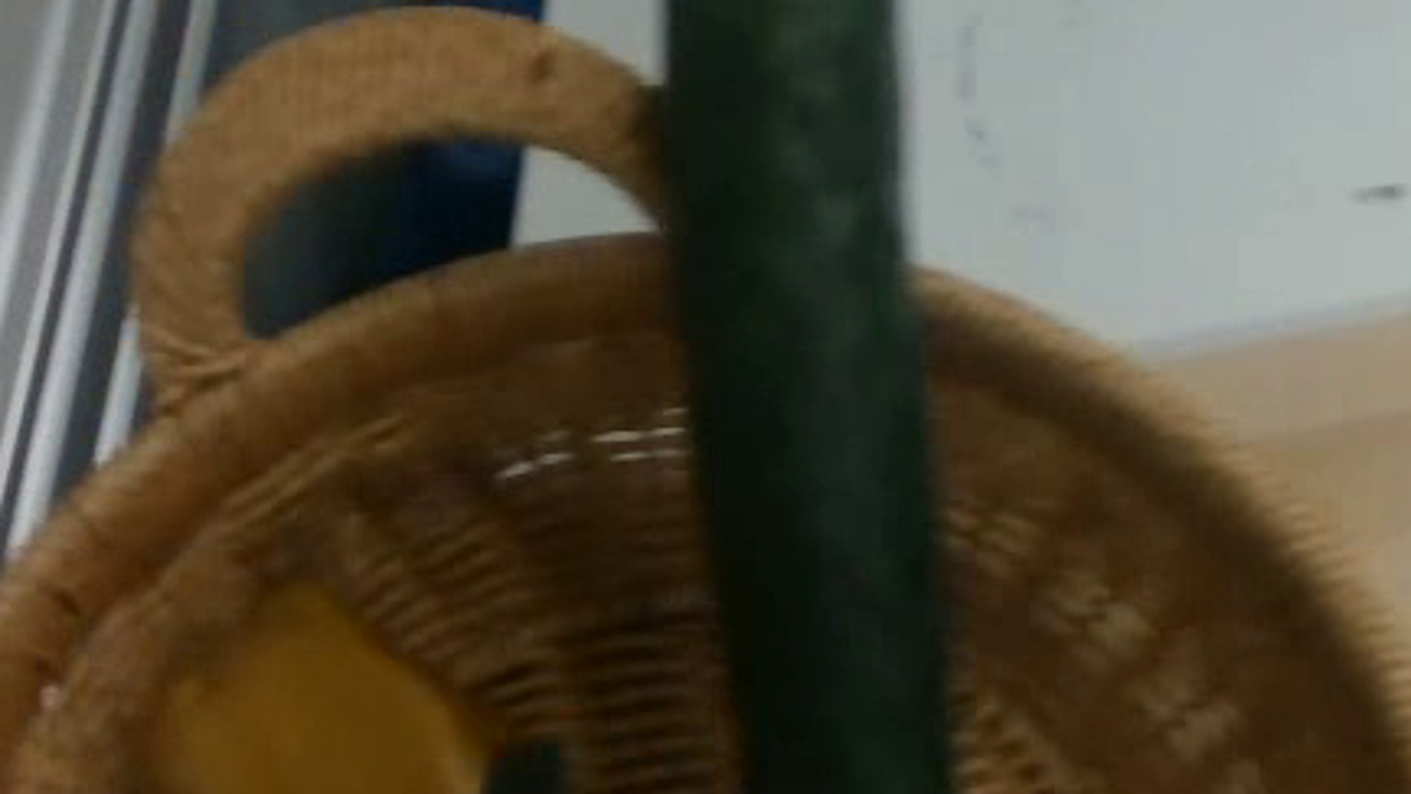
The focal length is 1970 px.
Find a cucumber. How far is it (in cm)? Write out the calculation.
Location: (782, 102)
Edge pixels: (693, 415), (924, 394)
Apparent size = √((924 - 693)² + (415 - 394)²) = 232 px
Actual size ≈ 3.4 cm
Depth = focal length × actual size / apparent size = 1970 × 3.4 / 232 = 28.9 cm
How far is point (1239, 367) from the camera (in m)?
0.392
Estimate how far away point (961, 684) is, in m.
0.372
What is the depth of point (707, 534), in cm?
29.5
